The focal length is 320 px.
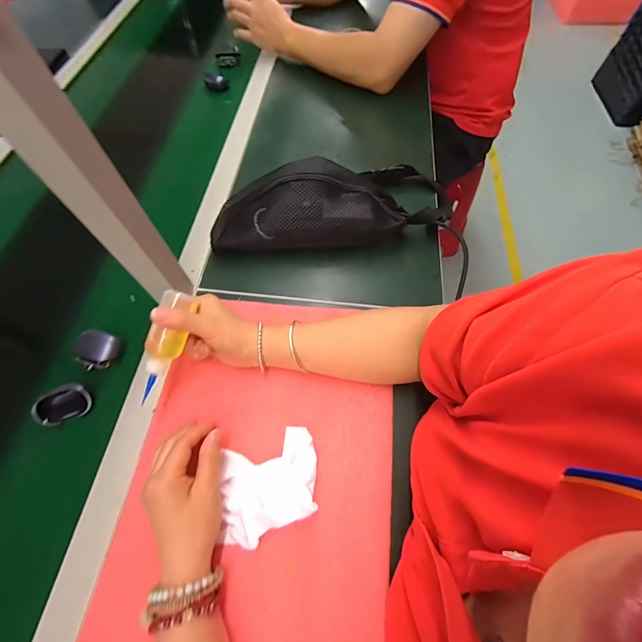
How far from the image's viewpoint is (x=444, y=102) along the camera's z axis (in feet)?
2.464

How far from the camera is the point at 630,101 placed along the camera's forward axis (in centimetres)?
155.0

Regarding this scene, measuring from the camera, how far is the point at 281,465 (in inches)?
13.08

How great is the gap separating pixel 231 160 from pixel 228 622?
0.632m

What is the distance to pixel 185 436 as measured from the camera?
0.312 metres

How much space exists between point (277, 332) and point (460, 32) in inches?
28.95

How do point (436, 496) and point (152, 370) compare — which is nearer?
point (436, 496)

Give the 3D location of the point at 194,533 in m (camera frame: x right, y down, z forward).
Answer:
(-0.107, 0.179, 0.267)

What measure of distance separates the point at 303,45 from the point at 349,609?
35.61 inches

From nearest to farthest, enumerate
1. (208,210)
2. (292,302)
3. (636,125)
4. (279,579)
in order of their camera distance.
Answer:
(279,579)
(292,302)
(208,210)
(636,125)

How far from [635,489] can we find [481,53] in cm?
86.1

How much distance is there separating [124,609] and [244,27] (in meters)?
0.951

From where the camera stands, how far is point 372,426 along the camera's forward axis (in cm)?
36.3

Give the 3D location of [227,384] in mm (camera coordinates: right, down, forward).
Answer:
(-114, 77, 385)

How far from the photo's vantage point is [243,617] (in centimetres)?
28.0

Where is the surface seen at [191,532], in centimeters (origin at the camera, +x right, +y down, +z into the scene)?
(-10.9, 17.7, 26.7)

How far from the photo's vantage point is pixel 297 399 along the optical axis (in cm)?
37.3

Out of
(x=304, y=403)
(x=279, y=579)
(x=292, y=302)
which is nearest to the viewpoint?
(x=279, y=579)

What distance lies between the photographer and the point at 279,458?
33.7 cm

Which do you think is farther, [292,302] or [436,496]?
[292,302]

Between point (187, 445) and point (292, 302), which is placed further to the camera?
point (292, 302)

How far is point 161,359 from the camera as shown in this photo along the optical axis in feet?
1.081

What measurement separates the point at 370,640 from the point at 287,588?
83 millimetres
